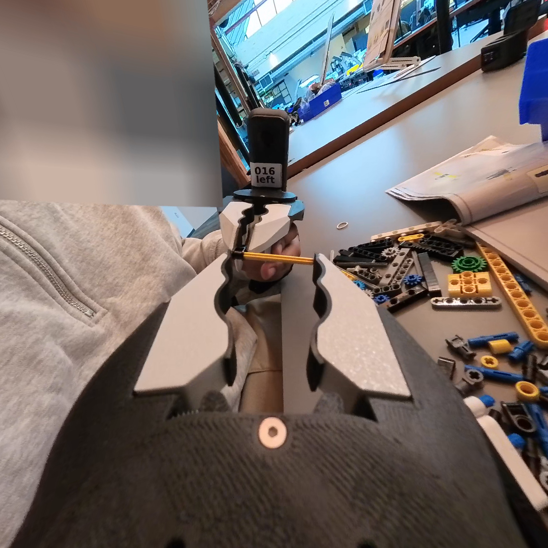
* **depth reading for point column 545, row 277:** 14.9 centimeters
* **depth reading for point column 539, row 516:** 8.6 centimeters
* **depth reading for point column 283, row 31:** 463.6 centimeters
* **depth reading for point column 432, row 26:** 337.6 centimeters
